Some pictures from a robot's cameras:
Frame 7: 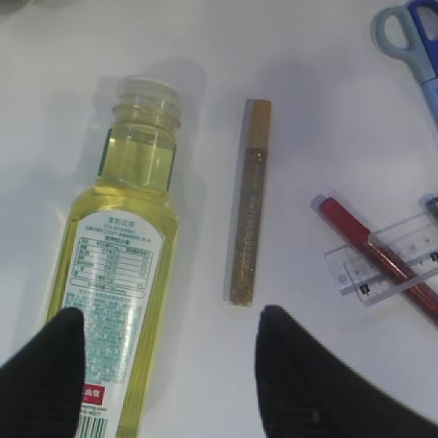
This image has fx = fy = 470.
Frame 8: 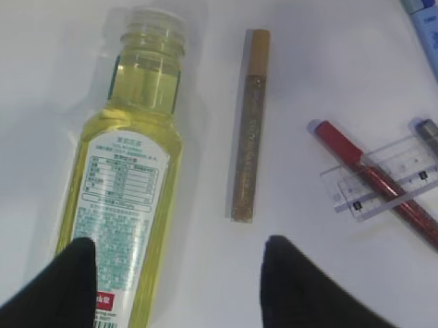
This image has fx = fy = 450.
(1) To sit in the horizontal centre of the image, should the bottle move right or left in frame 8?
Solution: Right
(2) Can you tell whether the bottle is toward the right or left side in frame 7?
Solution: Left
